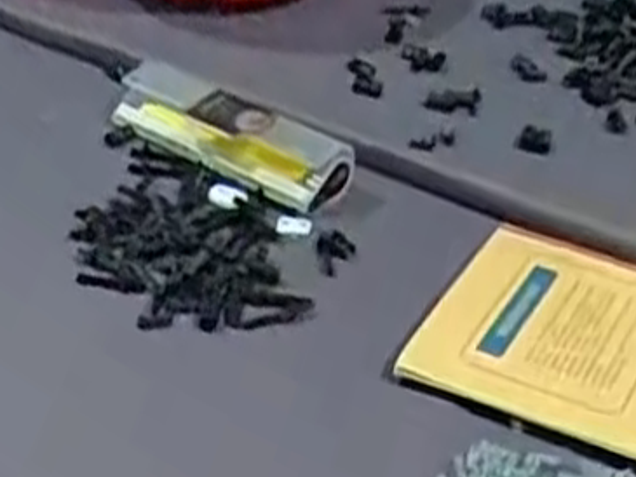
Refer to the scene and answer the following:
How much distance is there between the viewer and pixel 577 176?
0.834 metres

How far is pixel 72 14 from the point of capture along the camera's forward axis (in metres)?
0.895

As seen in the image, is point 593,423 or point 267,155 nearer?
point 593,423

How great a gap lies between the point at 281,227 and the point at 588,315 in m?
0.174

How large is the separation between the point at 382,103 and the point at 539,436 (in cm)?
30.9

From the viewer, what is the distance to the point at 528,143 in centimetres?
73.0

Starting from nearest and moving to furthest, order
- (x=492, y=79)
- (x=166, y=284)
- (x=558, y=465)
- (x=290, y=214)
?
(x=558, y=465) < (x=166, y=284) < (x=290, y=214) < (x=492, y=79)

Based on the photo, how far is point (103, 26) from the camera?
886 millimetres

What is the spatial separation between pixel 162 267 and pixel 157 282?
12 millimetres

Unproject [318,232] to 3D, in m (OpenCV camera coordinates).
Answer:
(0.000, -0.003, 0.660)

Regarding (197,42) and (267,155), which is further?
(197,42)

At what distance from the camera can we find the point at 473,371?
1.806 ft

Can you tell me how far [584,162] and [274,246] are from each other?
26.2cm

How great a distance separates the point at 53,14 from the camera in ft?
2.968

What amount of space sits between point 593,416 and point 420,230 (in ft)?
0.580

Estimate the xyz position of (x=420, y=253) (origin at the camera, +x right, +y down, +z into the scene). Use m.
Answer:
(0.056, 0.008, 0.657)

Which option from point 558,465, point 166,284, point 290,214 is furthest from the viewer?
point 290,214

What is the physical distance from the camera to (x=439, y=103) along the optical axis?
0.786m

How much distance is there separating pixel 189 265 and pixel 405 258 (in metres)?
0.119

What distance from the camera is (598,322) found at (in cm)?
59.2

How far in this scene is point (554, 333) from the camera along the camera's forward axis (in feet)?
1.928

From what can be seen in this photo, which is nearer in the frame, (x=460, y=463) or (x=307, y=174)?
(x=460, y=463)

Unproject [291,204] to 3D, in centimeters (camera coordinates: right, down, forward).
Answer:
(-1.5, -1.9, 69.0)
